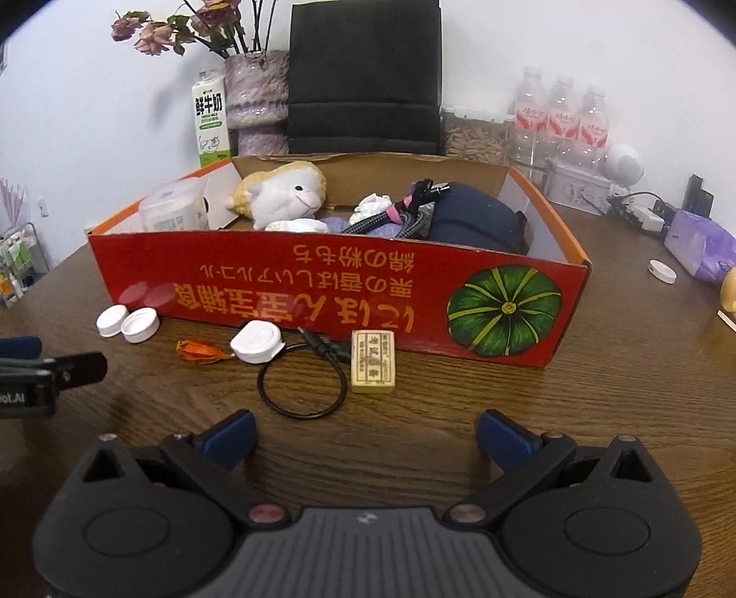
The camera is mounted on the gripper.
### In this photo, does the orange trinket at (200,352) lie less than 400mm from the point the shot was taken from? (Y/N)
Y

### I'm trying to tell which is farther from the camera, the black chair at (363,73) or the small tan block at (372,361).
black chair

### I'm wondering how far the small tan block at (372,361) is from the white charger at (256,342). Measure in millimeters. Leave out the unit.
66

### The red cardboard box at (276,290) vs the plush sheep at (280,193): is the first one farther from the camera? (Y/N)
N

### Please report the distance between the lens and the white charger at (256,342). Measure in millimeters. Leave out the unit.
183

